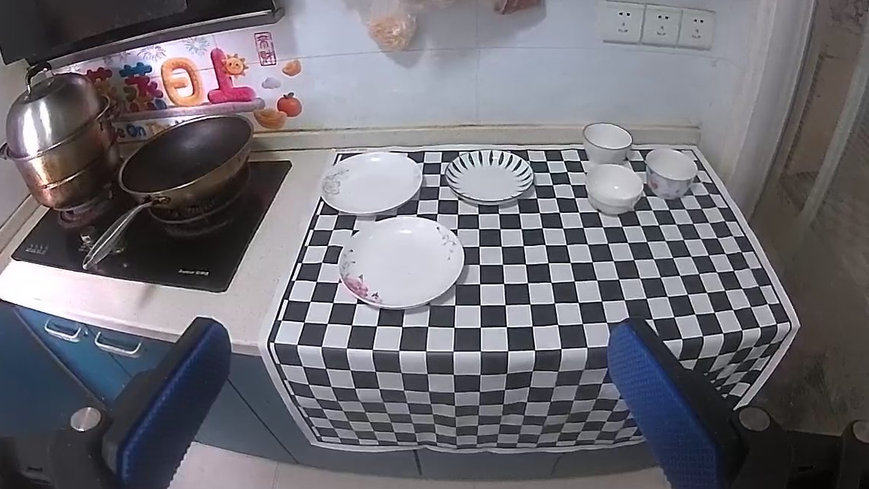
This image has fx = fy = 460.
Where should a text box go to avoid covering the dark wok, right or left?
right
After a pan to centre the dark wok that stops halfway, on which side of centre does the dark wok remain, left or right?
left
